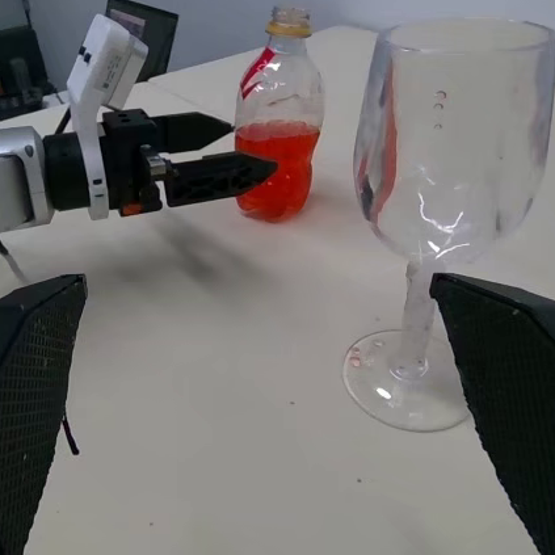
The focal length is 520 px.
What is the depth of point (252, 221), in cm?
41.4
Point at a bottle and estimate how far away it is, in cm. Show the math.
Position in the image: (281, 89)
Opposite edges: (268, 221), (291, 8)
Span in pixels = √((291 − 268)² + (221 − 8)²) = 214 px
Real span ≈ 15.4 cm
Depth = focal length × real span ÷ span in pixels = 520 × 15.4 ÷ 214 = 37.4 cm
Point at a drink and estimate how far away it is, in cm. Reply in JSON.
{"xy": [286, 142], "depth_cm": 36.9}
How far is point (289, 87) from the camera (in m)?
0.352
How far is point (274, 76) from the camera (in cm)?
35.1
